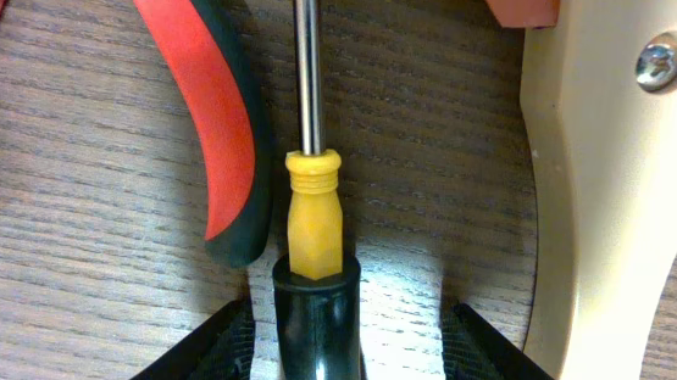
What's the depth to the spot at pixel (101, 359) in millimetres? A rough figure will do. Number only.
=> 103
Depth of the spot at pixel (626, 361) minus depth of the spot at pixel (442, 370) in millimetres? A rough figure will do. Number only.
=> -22
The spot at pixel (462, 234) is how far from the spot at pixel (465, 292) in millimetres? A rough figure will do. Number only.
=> 16
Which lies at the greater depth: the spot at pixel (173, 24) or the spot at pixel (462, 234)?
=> spot at pixel (462, 234)
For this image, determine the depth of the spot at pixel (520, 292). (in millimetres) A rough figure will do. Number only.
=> 95
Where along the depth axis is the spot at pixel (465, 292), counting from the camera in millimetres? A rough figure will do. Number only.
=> 95
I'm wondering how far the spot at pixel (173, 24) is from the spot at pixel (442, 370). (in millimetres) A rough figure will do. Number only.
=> 100
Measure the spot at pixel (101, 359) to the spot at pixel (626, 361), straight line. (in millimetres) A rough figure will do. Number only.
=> 123
